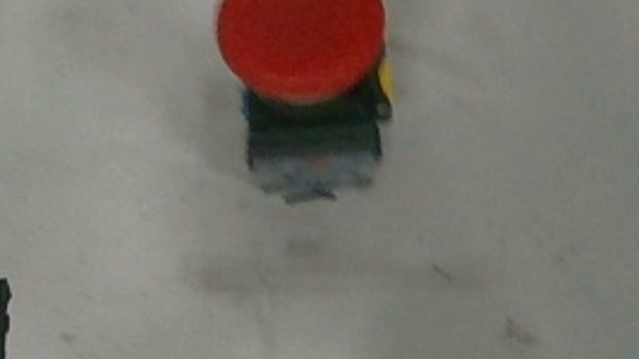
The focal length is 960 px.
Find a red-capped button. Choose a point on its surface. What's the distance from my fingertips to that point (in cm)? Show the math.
Where the fingertips would meet: pixel (356, 281), depth ~ 10.0 cm
Red-capped button: pixel (305, 17), depth ~ 21.4 cm
Ahead = object depth - fingertip depth = 21.4 - 10.0 = 11.4 cm
Right of the fingertips ~ -0.3 cm
Down from the fingertips ~ -3.4 cm
Total distance = sqrt(ahead**2 + right**2 + down**2) = sqrt(11.4**2 + (-0.3)**2 + (-3.4)**2) = 11.9 cm
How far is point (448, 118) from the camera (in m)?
0.280
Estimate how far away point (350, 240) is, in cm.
26.5
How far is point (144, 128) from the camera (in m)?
0.285
